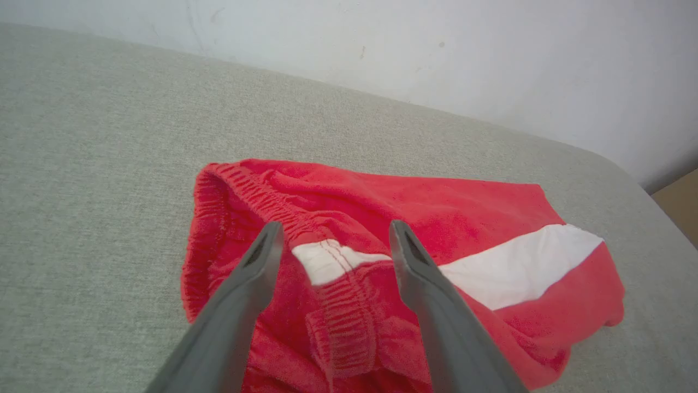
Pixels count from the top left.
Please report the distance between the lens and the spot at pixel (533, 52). Estimated at 18.2 inches.
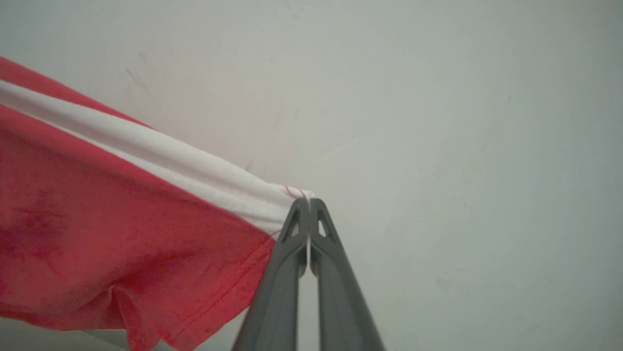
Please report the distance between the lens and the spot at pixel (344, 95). Estimated at 9.7 inches.
